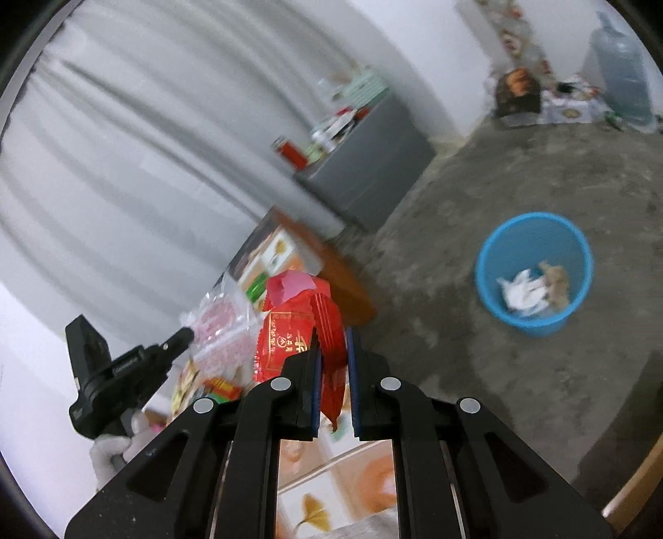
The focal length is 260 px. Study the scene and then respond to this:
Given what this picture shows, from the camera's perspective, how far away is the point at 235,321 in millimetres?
207

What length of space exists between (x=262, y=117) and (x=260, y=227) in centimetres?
56.6

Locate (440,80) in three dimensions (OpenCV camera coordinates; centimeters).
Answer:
(46.3, -86.4, 84.7)

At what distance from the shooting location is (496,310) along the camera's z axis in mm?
401

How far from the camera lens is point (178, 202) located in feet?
3.373

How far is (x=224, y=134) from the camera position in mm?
895

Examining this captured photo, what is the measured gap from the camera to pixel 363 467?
17.8 cm

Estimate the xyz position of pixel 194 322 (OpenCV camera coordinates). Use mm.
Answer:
(-156, 55, 242)

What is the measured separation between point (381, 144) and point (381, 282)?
1.916 feet

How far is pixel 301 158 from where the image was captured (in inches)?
43.74

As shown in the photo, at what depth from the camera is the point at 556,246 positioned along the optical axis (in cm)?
41.8

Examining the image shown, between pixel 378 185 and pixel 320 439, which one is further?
pixel 378 185

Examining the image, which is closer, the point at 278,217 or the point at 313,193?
the point at 278,217

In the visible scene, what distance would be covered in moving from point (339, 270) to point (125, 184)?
1.115 m

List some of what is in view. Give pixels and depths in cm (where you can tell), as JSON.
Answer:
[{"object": "blue wastebasket", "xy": [535, 274]}, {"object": "bare grey concrete floor", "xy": [475, 331], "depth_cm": 60.9}]

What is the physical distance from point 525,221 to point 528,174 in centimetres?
44.4

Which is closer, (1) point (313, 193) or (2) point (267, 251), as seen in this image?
(2) point (267, 251)

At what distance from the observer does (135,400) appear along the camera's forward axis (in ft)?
0.620
